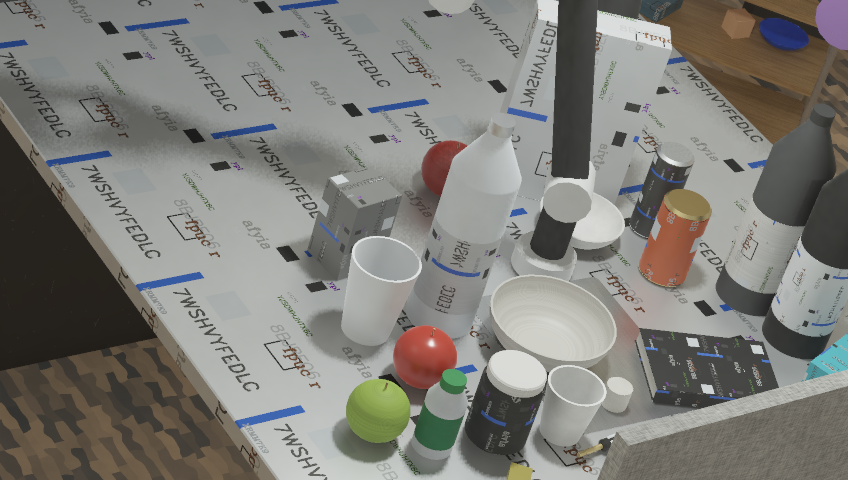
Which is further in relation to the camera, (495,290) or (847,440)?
(495,290)

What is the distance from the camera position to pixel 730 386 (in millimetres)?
3200

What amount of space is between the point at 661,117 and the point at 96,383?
1.017m

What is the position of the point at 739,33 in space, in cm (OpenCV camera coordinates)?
(63.1, -41.3, 504.5)

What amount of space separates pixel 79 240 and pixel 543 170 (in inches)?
33.38

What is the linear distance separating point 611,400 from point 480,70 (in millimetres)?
723

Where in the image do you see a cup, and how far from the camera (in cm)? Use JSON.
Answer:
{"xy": [570, 404], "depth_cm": 300.7}

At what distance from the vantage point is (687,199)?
10.913 feet

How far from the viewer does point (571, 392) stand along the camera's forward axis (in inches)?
121.19

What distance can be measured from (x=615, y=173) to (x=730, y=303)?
23.7 centimetres

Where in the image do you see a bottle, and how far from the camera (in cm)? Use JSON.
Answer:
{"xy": [778, 214], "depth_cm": 327.1}

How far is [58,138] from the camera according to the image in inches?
129.64

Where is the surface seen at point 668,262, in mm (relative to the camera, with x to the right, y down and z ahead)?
(324, 30, 3341)

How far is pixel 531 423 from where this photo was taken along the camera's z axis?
3.004 meters

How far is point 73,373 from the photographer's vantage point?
13.228 ft

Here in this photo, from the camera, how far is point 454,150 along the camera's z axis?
11.047ft

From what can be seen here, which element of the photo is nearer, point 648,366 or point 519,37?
point 648,366

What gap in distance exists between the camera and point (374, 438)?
295.1 cm
